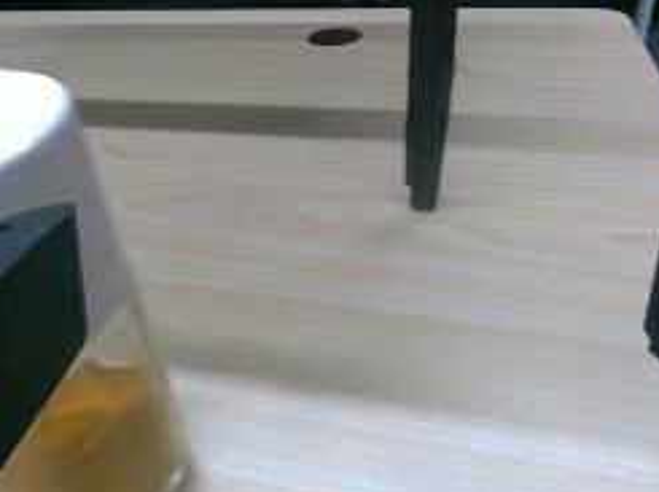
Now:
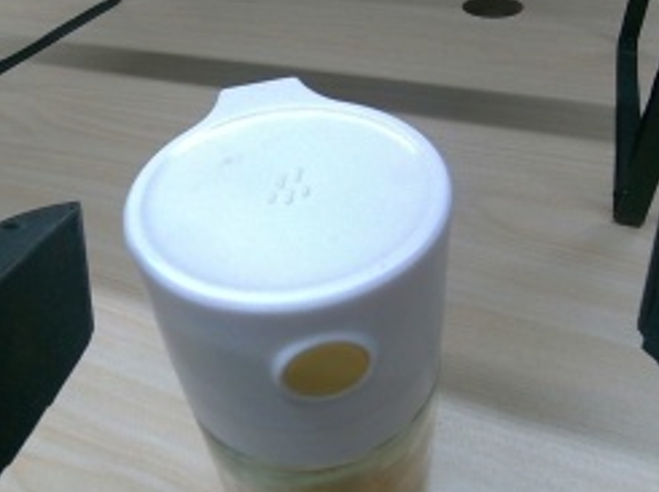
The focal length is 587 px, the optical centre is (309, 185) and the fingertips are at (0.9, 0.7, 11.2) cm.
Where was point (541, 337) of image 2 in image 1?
[336, 316]
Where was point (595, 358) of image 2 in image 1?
[395, 331]
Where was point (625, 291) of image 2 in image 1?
[416, 268]
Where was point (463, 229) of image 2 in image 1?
[272, 228]
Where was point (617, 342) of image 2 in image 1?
[419, 313]
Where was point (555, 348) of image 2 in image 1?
[350, 324]
